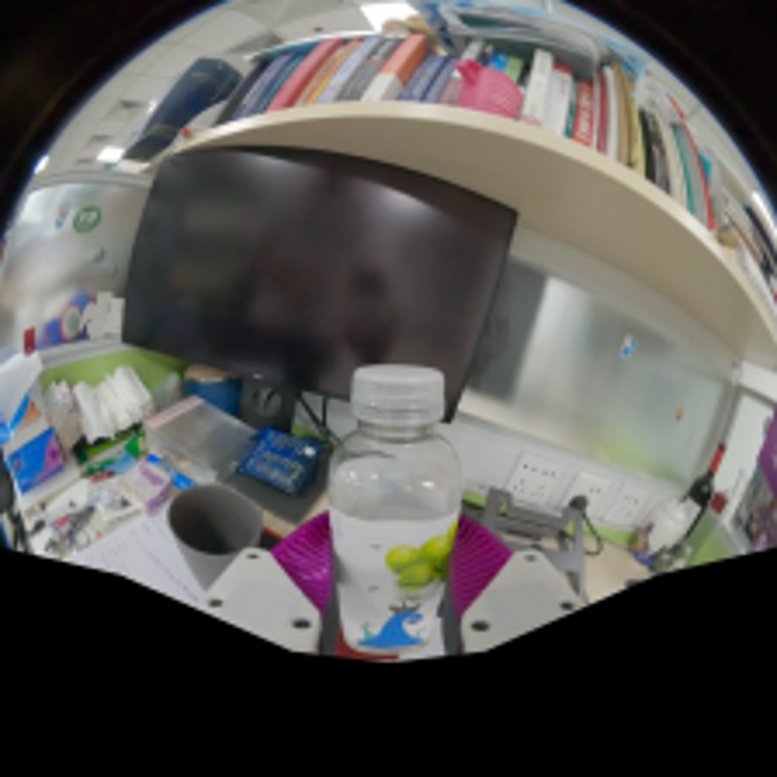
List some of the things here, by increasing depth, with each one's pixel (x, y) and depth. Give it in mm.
dark gray cup: [209, 525]; 237 mm
black computer monitor: [303, 272]; 349 mm
white power socket: [629, 504]; 400 mm
white power socket: [598, 490]; 415 mm
white power socket: [535, 476]; 442 mm

